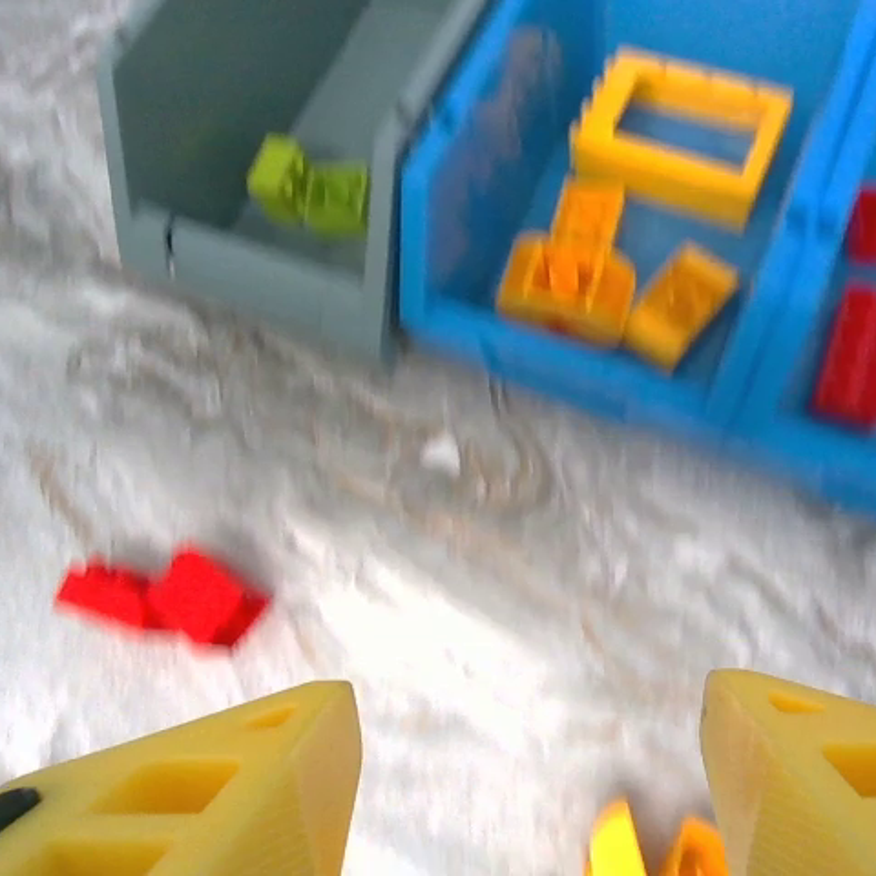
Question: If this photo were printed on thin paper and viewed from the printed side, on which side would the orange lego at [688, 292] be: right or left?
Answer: Right

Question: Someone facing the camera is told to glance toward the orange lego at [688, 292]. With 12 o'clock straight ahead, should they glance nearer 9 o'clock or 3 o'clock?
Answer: 9 o'clock

